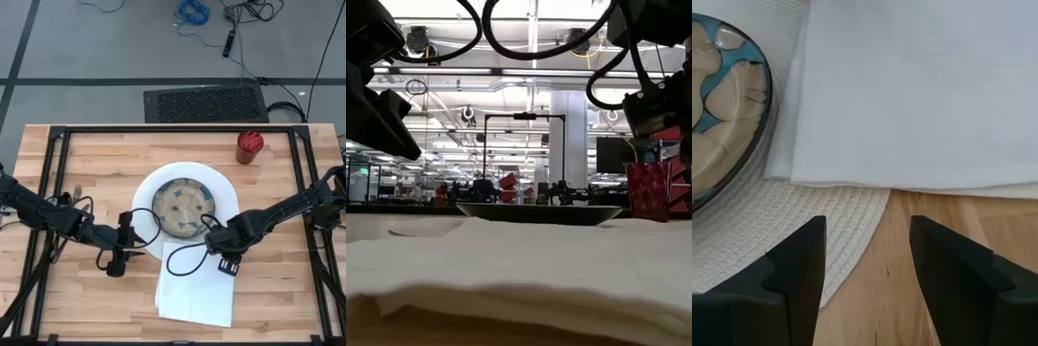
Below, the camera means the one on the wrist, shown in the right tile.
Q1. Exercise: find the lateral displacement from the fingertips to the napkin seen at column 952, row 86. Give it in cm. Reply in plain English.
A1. Measured sideways from the fingers, the position of the napkin seen at column 952, row 86 is 7.6 cm right.

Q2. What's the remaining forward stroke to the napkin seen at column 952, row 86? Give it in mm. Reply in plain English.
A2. The remaining forward travel before the fingers are even with the napkin seen at column 952, row 86 is 153 mm.

